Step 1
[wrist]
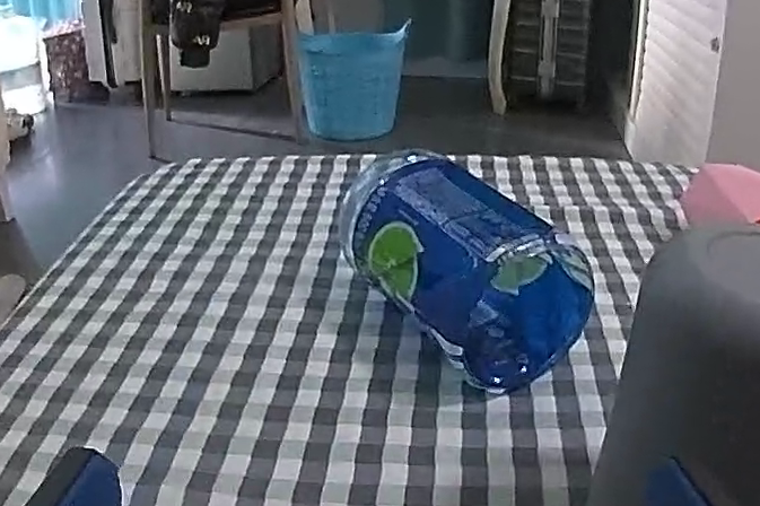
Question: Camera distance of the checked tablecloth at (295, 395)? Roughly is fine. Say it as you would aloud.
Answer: twenty-seven centimetres

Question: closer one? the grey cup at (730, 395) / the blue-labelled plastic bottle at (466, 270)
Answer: the grey cup

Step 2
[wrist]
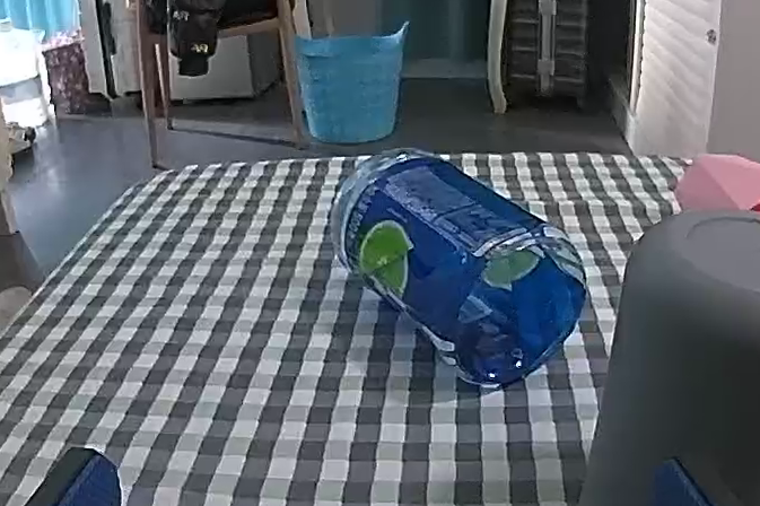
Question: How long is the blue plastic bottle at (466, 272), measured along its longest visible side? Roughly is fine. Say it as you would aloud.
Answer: twelve centimetres

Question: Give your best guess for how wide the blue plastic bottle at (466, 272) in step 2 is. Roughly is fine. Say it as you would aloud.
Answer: six centimetres

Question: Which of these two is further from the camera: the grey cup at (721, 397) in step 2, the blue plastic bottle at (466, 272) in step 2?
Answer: the blue plastic bottle

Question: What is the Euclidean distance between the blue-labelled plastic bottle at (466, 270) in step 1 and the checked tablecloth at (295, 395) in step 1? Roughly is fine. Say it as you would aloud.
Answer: nine centimetres

